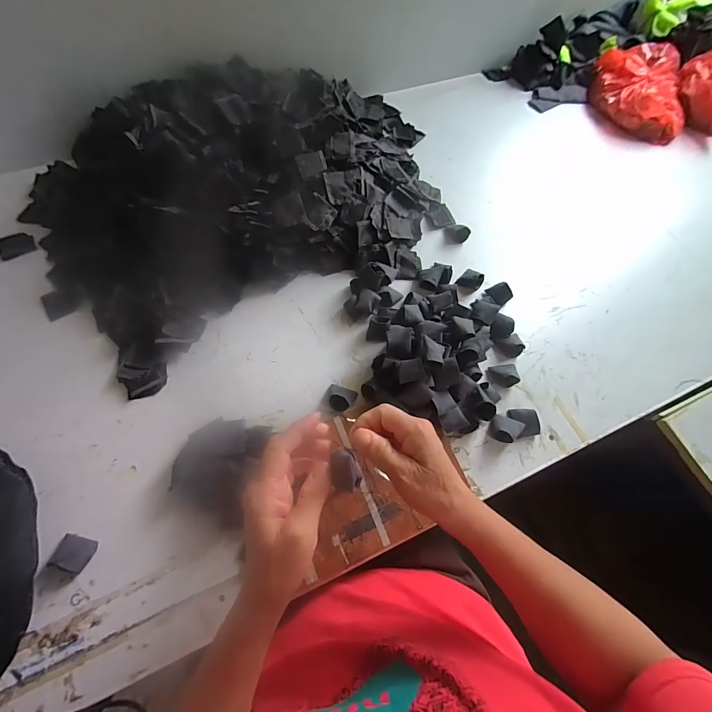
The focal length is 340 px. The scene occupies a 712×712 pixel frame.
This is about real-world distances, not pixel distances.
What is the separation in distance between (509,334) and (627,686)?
16.60 inches

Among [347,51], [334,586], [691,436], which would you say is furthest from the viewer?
[347,51]

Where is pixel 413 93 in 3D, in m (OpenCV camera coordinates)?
(0.135, -0.618, 0.808)

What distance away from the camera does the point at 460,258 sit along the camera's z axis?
2.111 feet

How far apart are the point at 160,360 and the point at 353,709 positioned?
47.0 centimetres

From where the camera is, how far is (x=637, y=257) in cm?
63.8

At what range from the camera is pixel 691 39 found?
80.7 cm

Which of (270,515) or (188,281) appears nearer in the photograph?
(270,515)

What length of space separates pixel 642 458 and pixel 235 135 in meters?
0.992

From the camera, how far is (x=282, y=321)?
564 mm

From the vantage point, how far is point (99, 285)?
550 millimetres

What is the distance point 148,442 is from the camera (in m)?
0.477

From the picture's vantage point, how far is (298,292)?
23.12 inches

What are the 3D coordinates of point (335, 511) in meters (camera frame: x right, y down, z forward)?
(-0.026, 0.202, 0.445)

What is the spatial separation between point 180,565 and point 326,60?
97.7cm

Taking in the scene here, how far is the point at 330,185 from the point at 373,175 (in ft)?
0.327

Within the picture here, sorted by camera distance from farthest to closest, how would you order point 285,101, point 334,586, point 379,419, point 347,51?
point 347,51, point 285,101, point 334,586, point 379,419

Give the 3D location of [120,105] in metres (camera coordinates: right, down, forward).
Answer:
(-0.357, -0.380, 0.519)

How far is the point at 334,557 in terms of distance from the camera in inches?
16.81

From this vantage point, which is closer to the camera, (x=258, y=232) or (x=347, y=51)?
(x=258, y=232)

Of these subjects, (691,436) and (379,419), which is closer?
(379,419)

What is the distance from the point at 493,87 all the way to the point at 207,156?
0.747 metres

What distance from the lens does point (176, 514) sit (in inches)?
17.64
